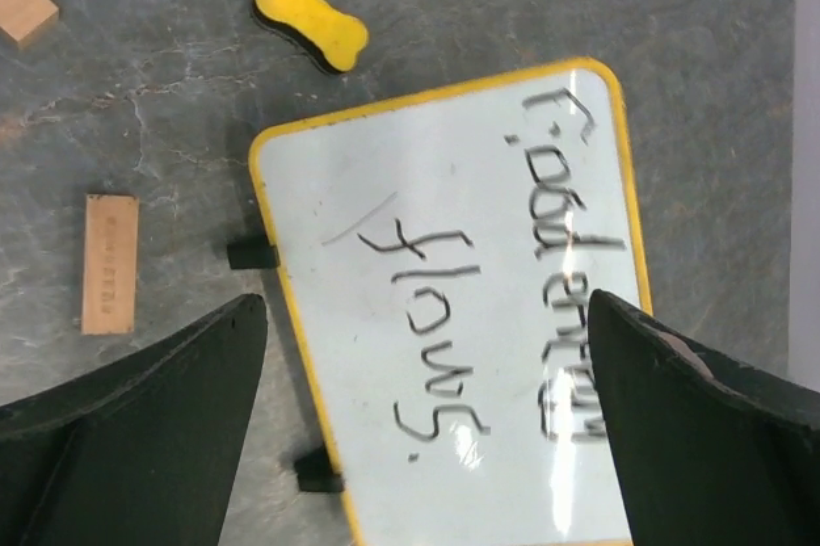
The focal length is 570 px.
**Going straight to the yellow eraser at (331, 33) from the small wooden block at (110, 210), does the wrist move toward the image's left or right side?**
right

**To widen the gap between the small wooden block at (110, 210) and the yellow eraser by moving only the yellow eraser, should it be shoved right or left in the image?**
right

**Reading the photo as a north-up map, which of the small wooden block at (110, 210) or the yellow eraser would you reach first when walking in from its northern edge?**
the yellow eraser

